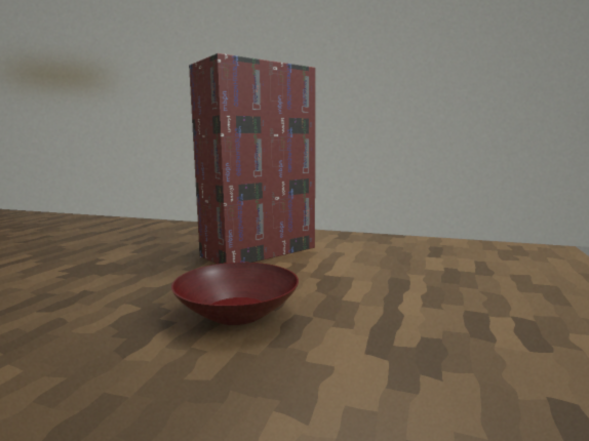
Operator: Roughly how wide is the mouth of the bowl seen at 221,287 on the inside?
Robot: Approx. 8.7 centimetres
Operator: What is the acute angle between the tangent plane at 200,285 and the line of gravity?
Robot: Approx. 45°
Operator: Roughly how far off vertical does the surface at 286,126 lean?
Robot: Approx. 0°
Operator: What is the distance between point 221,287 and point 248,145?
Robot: Approx. 14.9 centimetres
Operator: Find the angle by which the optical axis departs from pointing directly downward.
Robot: Approx. 79°
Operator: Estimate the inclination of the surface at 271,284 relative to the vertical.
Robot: Approx. 47°
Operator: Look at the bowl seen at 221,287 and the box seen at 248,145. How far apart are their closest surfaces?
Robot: Approx. 6.2 centimetres
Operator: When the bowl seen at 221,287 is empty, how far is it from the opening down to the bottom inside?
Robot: Approx. 2.2 centimetres
